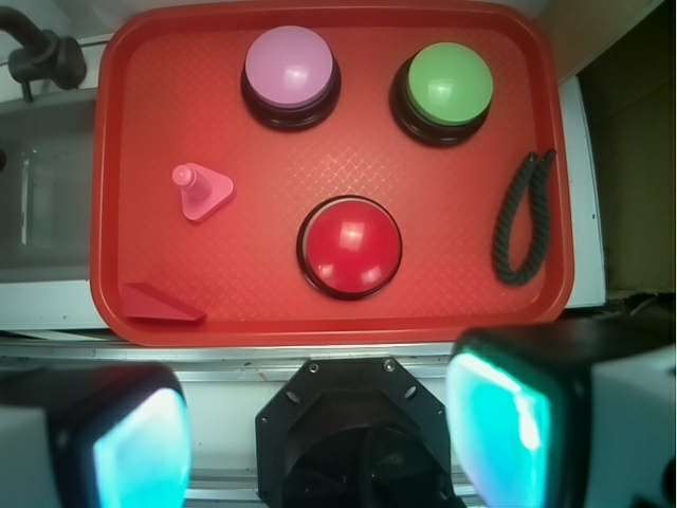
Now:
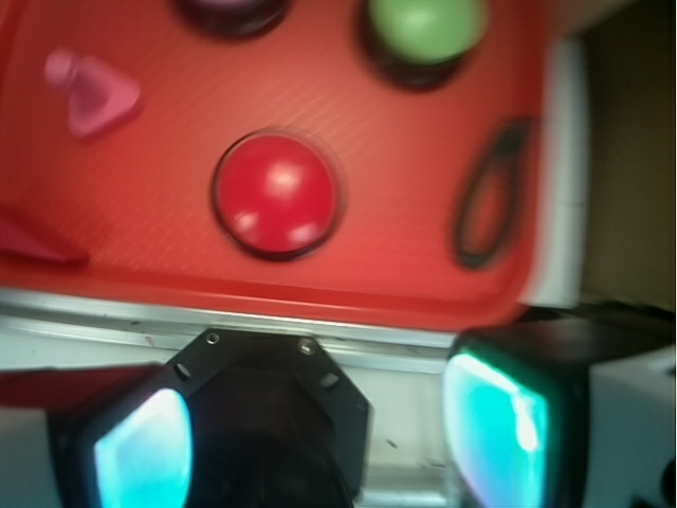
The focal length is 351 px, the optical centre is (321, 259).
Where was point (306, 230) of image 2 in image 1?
[376, 271]
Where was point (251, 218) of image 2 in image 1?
[331, 268]
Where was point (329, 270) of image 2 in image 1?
[397, 301]
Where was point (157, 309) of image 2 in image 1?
[266, 349]
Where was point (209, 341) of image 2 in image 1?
[311, 370]
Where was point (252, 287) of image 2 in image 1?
[337, 323]
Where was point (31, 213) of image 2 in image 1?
[155, 285]
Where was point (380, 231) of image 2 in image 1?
[434, 264]
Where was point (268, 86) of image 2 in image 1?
[329, 162]
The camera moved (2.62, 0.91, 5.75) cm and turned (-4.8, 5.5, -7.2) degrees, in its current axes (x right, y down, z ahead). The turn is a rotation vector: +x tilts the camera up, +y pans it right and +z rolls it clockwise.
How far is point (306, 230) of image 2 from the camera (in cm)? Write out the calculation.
In image 1: (376, 271)
Lens distortion: small
Corrected for the turn = (376, 271) rotated by (4.8, -5.5, 7.2) degrees = (342, 246)
Shift in x = 342 - 306 = 36 px
Pixels from centre = 342 - 321 = 21 px
Depth = (focal length * move right - pixels from centre * move ahead) / shift = (351 * 2.62 - 21 * 5.75) / 36 = (919.62 - 120.75) / 36 = 798.87 / 36 = 22.2 cm
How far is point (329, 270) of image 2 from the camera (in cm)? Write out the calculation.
In image 1: (397, 301)
Lens distortion: small
Corrected for the turn = (397, 301) rotated by (4.8, -5.5, 7.2) degrees = (358, 278)
Shift in x = 358 - 329 = 29 px
Pixels from centre = 358 - 321 = 37 px
Depth = (focal length * move right - pixels from centre * move ahead) / shift = (351 * 2.62 - 37 * 5.75) / 29 = (919.62 - 212.75) / 29 = 706.87 / 29 = 24.4 cm
